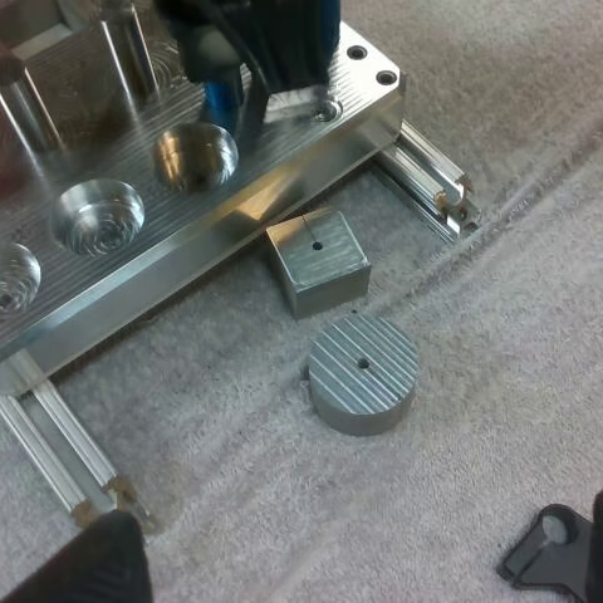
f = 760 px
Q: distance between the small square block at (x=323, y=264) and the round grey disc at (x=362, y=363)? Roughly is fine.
It comes to 0.05 meters.

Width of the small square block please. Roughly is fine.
That'd be about 0.04 meters.

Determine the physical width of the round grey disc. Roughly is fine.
My estimate is 0.05 meters.

